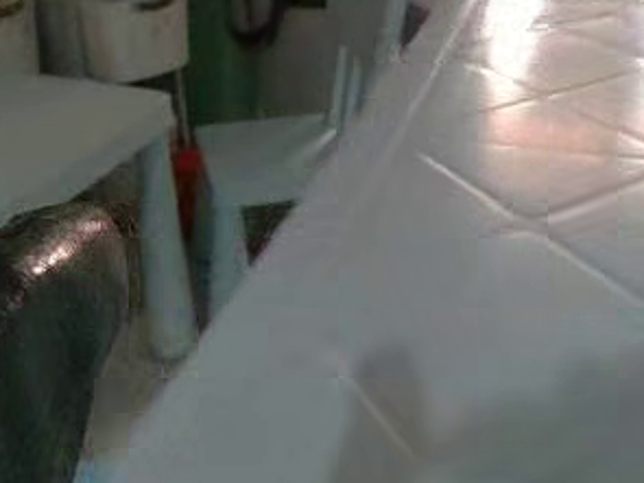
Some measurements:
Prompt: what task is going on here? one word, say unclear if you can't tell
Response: Unclear

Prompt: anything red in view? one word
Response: Yes

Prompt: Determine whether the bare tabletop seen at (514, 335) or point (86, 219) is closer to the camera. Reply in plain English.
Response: Going with point (86, 219).

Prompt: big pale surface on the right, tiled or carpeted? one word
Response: Tiled

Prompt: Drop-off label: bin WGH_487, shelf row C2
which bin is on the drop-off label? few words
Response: bin WGH_487

